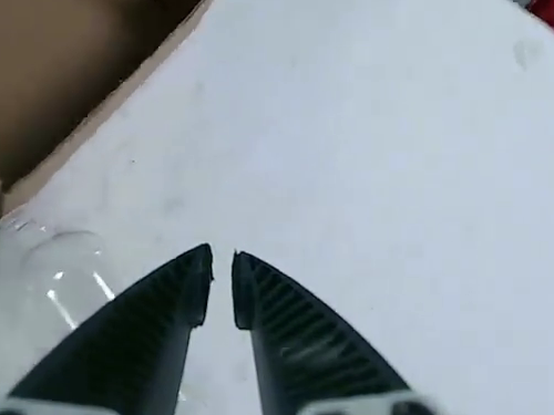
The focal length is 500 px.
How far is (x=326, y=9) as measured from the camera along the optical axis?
331 mm

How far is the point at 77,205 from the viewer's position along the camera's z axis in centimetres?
21.5

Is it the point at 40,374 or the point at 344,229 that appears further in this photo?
the point at 344,229

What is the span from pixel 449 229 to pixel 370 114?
0.288 ft

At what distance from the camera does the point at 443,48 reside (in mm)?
381

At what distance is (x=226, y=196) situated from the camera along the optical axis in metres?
0.250

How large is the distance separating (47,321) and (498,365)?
0.249 m

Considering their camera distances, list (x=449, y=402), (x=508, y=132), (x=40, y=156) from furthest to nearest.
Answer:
(x=508, y=132), (x=449, y=402), (x=40, y=156)

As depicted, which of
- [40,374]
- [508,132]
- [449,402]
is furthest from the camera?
[508,132]

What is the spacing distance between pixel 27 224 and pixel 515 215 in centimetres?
30.8

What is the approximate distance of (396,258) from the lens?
11.46 inches

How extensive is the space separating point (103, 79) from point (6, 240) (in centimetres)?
8.7

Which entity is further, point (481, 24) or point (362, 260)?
point (481, 24)

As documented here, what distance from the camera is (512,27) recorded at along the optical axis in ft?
1.449

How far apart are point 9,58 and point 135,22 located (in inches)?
2.54

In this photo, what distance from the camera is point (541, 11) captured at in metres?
1.336

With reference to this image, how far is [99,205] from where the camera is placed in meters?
0.220

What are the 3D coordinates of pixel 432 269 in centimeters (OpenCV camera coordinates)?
(9.2, 3.7, 30.2)

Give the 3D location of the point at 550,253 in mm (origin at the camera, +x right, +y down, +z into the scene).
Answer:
(190, 32, 358)

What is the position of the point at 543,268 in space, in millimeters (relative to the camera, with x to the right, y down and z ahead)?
(181, 41, 350)

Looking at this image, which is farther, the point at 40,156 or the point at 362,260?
the point at 362,260

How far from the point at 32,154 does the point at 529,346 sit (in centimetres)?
30.2

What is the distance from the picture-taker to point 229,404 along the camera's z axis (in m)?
0.223
